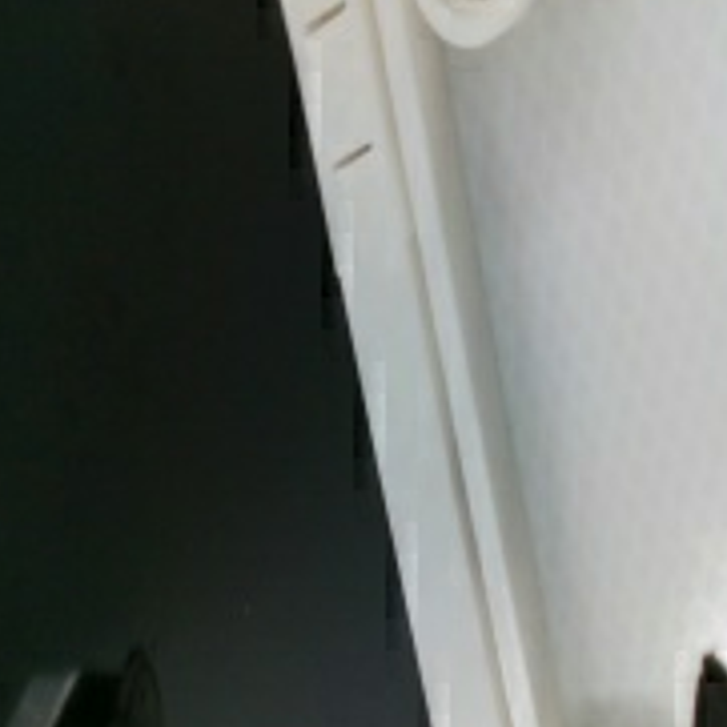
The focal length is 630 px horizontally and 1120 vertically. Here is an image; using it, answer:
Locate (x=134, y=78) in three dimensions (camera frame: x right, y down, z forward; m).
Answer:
(-0.077, -0.054, 0.219)

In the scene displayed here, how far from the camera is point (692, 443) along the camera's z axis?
0.166 metres

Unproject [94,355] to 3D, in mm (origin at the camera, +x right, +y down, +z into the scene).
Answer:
(-103, -2, 249)

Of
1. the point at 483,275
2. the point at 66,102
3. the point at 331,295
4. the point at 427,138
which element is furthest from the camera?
the point at 66,102

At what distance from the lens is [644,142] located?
15.8 centimetres

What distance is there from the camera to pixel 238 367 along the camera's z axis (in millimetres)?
223

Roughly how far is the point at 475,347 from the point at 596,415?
3.7 cm

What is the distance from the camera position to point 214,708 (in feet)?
0.848

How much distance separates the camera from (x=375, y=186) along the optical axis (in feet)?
0.532

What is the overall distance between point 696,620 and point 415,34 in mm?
119

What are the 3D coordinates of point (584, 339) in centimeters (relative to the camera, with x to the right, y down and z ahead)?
(6.1, -0.4, 17.3)

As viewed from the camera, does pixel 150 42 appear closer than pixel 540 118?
No

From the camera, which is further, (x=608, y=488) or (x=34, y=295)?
(x=34, y=295)

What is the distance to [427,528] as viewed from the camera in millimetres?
172

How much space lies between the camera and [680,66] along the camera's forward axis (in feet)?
0.499

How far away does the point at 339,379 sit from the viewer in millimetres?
208

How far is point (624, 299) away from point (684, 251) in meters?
0.016

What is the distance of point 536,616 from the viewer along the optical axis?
0.603ft

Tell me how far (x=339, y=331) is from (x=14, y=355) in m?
0.148

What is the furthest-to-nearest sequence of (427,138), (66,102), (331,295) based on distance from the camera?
(66,102) → (331,295) → (427,138)

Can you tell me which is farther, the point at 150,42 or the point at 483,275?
the point at 150,42

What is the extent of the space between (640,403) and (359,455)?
0.287 ft

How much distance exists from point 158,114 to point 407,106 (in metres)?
0.100
